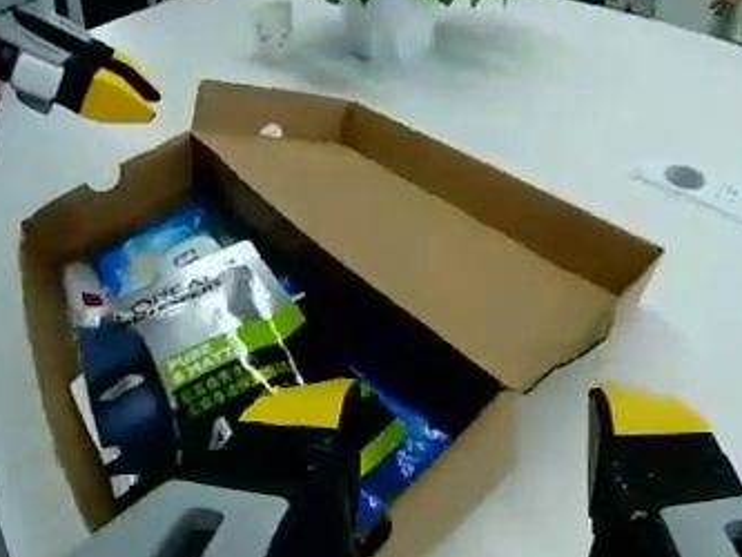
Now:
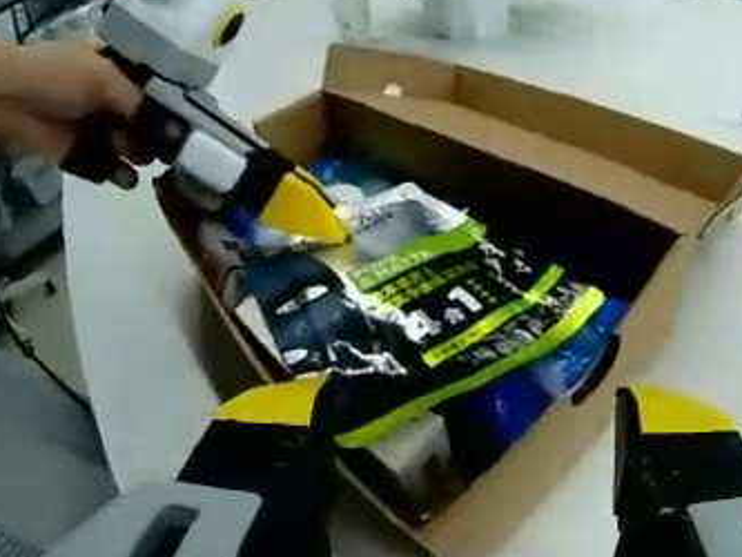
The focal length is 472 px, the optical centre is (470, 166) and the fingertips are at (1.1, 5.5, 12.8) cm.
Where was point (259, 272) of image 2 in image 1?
[94, 344]
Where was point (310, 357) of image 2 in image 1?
[123, 457]
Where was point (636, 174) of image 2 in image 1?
[524, 251]
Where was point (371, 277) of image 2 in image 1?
[182, 372]
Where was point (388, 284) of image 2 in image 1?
[198, 383]
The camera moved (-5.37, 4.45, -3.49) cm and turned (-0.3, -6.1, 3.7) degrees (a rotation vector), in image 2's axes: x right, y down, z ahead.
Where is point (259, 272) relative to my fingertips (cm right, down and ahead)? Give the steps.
In image 1: (94, 344)
Lens distortion: too large to triangulate
Depth ≈ 21.8 cm
Right of the camera ≈ -10.7 cm
Down from the camera ≈ 5.4 cm
Offset = (right, down, depth) − fingertips = (-10.7, 5.4, 21.8) − (1.1, 5.5, 12.8) = (-11.8, -0.1, 9.0) cm
Would closing now pinch that exact spot? no
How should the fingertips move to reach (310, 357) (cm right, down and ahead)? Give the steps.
In image 1: (123, 457)
Lens distortion: too large to triangulate
Depth ≈ 17.1 cm
Right of the camera ≈ -6.4 cm
Down from the camera ≈ 7.7 cm
Offset = (right, down, depth) − fingertips = (-6.4, 7.7, 17.1) − (1.1, 5.5, 12.8) = (-7.5, 2.2, 4.3) cm
Would closing now pinch that exact spot? no
